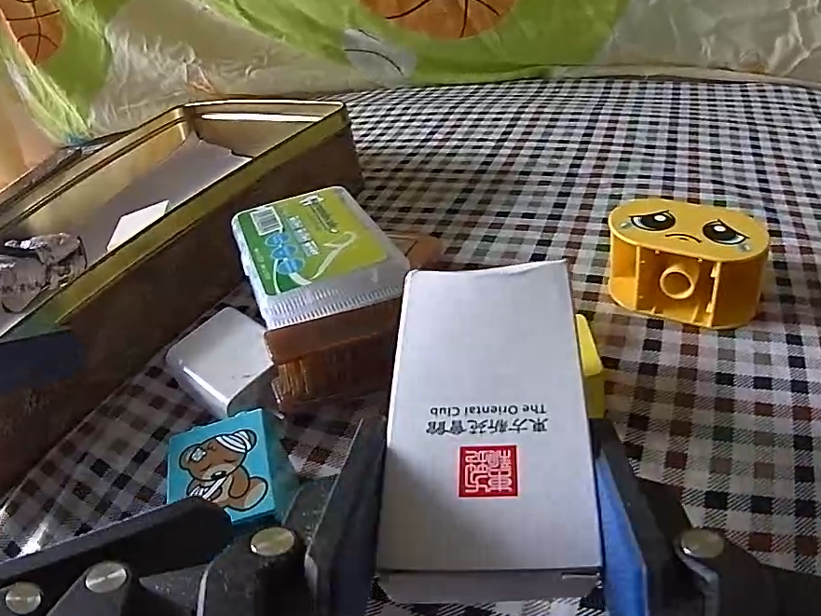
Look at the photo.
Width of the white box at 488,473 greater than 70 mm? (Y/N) N.
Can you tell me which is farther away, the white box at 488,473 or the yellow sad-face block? As for the white box at 488,473 and the yellow sad-face block, the farther away is the yellow sad-face block.
